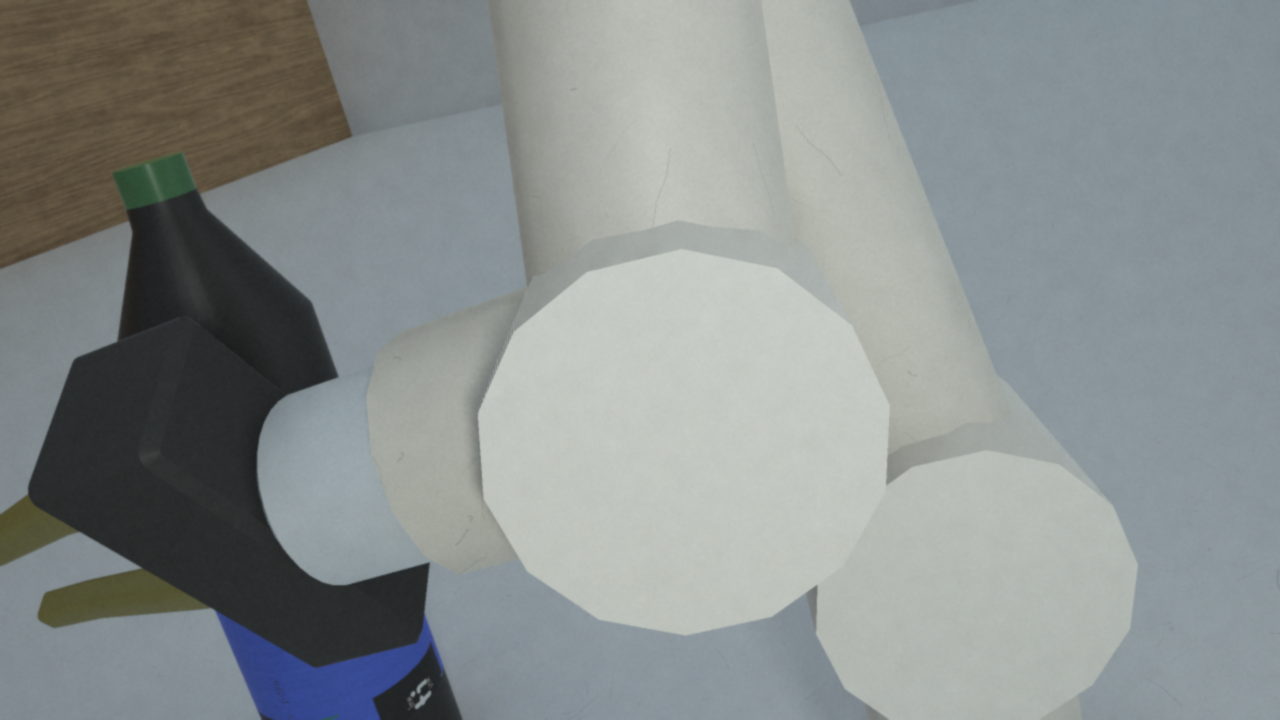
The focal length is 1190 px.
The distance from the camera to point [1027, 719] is 34.0 centimetres.
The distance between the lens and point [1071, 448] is 72.2 centimetres.
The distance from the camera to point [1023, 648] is 33.3 centimetres.
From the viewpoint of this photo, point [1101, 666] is 33.4 centimetres away.
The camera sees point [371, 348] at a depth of 139.5 centimetres.
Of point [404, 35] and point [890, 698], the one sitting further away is point [404, 35].
